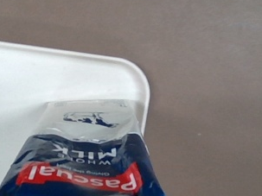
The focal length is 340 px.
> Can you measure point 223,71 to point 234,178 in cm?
11.1 centimeters
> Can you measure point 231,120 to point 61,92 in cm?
17.0 centimeters
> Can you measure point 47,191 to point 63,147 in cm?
4.8 centimeters
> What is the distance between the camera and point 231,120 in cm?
34.2 centimeters
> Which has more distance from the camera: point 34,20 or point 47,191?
Point 34,20
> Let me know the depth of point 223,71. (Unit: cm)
33.5 centimeters
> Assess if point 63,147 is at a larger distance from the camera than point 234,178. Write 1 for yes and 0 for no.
0
